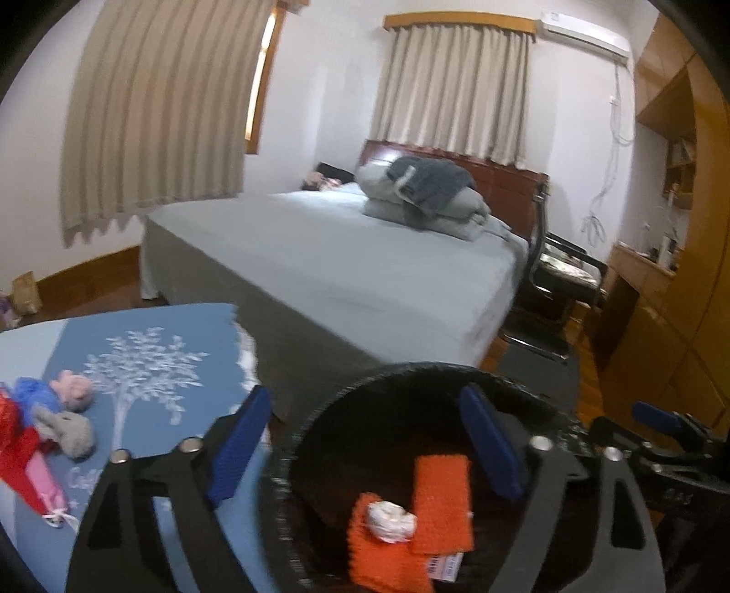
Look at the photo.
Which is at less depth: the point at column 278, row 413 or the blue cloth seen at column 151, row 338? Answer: the blue cloth seen at column 151, row 338
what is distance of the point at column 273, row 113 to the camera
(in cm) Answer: 204.0 centimeters
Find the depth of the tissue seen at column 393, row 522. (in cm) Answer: 22.8 centimeters
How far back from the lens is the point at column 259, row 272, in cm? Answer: 69.2 centimeters
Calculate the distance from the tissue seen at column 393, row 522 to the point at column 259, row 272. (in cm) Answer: 64.1 centimeters
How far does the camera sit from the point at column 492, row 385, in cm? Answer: 31.4 centimeters
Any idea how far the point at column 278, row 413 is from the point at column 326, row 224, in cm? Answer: 83.2 centimeters
